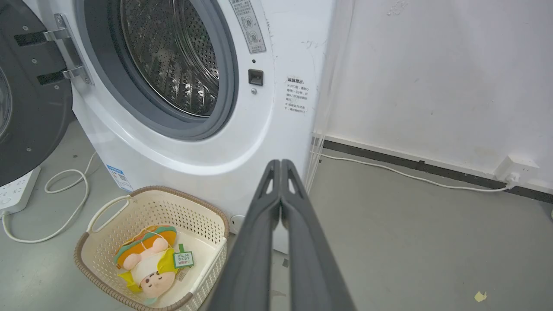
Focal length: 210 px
- I'm trying to tell which is farther from the camera, the point at (223, 167) or the point at (265, 43). Reply in plain English.
- Between the point at (223, 167) and the point at (265, 43), the more distant from the lens is the point at (223, 167).
- How far from the camera would you say the basket seen at (185, 211) is, in mm? Reply in plain English.
- Relative to the camera, the basket seen at (185, 211) sits at a depth of 598 mm.
- What's the distance between the basket seen at (185, 211) and the plush laundry seen at (146, 258), in mm? Reply in plain English.
- From the basket seen at (185, 211) to the plush laundry seen at (146, 258) it is 145 mm.
- depth from camera for the plush laundry seen at (146, 258)
(in mm) Reply in plain English.
- The distance from the camera to the plush laundry seen at (146, 258) comes out to 509 mm.
- Given the point at (74, 39) and the point at (357, 171), return the one closer to the camera. Reply in plain English.
- Of the point at (74, 39) and the point at (357, 171), nearest the camera position is the point at (74, 39).
- What is the distance between the camera and the point at (423, 78), in mm? Reply in plain English.
- The range from the camera to the point at (423, 78) is 675 mm.
- depth from camera for the point at (495, 269)
(in mm) Reply in plain English.
- Measured from the camera, the point at (495, 269) is 605 mm away.
- How far is the point at (508, 268) from where the picture was taken, in mm? Reply in plain English.
- The camera is separated from the point at (508, 268) by 608 mm.
